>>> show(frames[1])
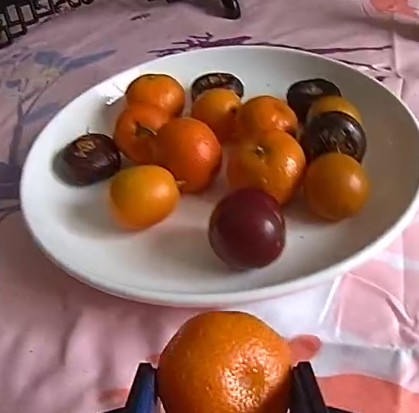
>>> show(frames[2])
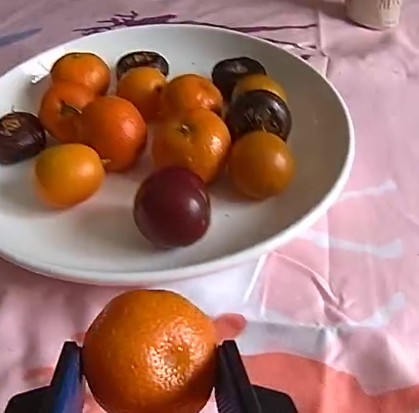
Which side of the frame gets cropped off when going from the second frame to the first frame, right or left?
right

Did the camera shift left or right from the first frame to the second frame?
right

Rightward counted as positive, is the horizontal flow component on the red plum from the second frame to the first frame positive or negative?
positive

